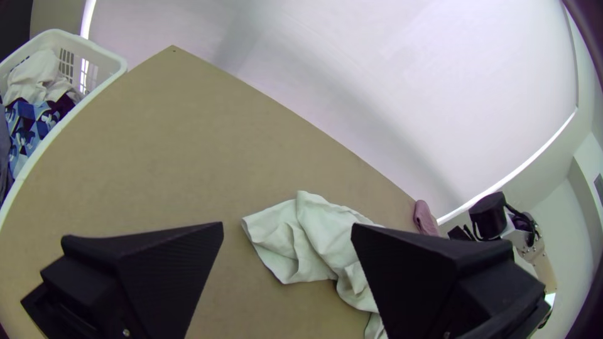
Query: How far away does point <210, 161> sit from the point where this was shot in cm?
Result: 32.3cm
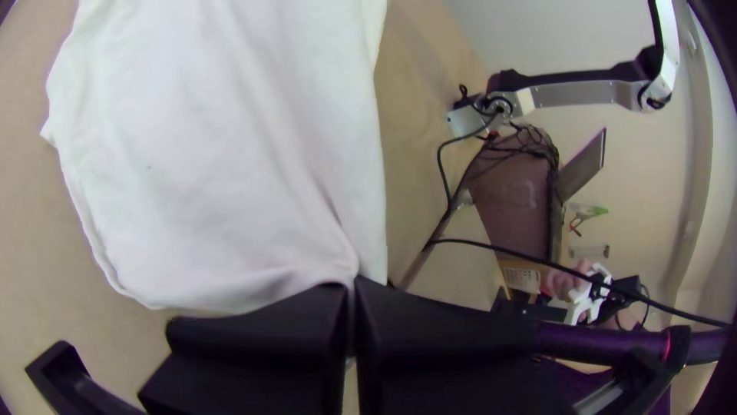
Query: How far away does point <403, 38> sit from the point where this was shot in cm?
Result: 37.8cm
